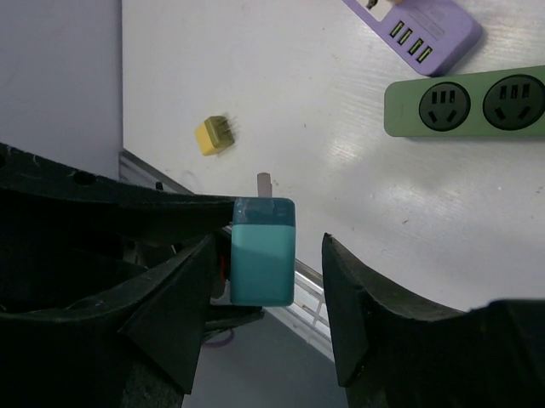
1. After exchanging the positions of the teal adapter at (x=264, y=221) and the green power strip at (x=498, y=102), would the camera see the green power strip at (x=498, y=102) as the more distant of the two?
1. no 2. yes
1
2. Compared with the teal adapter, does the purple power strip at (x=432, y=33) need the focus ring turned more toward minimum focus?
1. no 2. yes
1
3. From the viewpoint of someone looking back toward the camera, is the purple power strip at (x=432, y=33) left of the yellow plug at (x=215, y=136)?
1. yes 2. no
1
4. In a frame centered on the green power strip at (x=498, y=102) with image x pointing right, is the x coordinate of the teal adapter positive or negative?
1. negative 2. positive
1
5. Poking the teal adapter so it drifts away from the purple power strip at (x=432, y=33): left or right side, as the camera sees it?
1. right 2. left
1
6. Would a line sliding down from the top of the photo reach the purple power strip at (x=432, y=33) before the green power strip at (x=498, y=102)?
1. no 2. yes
2
